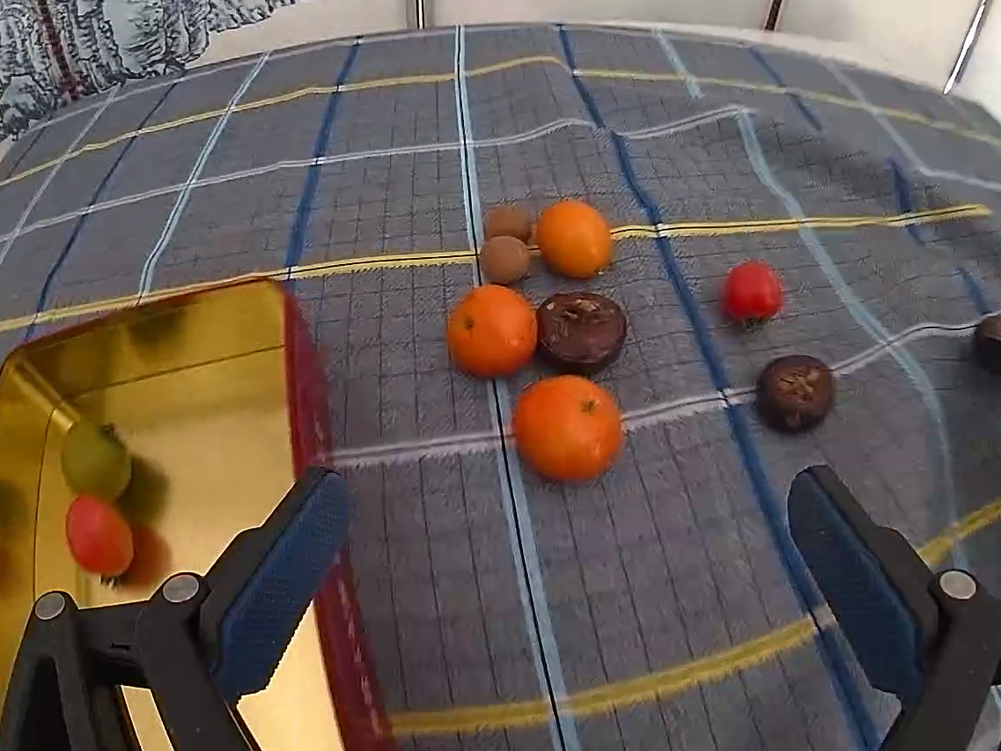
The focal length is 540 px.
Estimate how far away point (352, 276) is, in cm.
27.2
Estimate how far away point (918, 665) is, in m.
0.051
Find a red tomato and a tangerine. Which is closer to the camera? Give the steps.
Red tomato: pixel (751, 296), depth ≈ 25.8 cm
Tangerine: pixel (565, 419), depth ≈ 19.5 cm
Comparison: 19.5 < 25.8
Closer to the camera: tangerine
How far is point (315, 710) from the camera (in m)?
0.142
